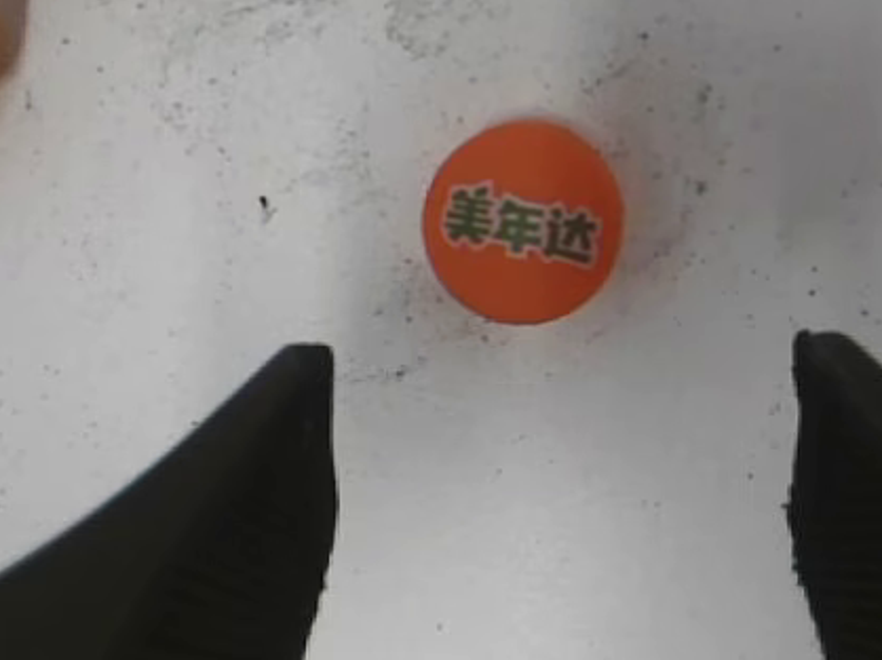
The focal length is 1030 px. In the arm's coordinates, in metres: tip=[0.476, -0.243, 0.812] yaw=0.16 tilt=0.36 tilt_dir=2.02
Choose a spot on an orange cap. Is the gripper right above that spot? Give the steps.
Orange cap: at (522, 220)
Spot straight below the gripper: (586, 356)
Gap right in the image: about -0.009 m
Gap up in the image: about 0.023 m
Image right, in the arm's axes = (cos(yaw), sin(yaw)) = (cos(0.16), sin(0.16)) = (0.987, 0.159)
Image up, in the arm's axes = (-sin(yaw), cos(yaw)) = (-0.159, 0.987)
Move = gap right * image right + gap up * image up = -0.009 * (0.987, 0.159) + 0.023 * (-0.159, 0.987) = (-0.013, 0.021) m
Goal = tip + move = (0.476, -0.243) + (-0.013, 0.021) = (0.463, -0.222) m
Length of the move = sqrt((-0.013)^2 + 0.021^2) = 0.025 m
Lined up (within 0.02 m)? 0.025 >= 0.02, so no
